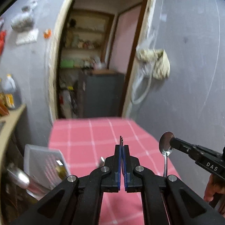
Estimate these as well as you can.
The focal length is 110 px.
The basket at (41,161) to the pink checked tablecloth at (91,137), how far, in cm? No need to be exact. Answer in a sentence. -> Measured in 3D, the distance from the basket at (41,161) to the pink checked tablecloth at (91,137) is 28 centimeters.
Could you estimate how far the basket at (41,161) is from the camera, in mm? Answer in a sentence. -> From where the picture was taken, the basket at (41,161) is about 186 millimeters away.
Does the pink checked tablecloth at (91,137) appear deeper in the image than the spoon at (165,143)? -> yes
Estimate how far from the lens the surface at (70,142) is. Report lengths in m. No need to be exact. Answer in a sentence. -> From the lens, the surface at (70,142) is about 0.41 meters away.
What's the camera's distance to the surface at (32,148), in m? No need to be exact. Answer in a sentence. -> Relative to the camera, the surface at (32,148) sits at a depth of 0.17 meters.
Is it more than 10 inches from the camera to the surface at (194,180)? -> yes
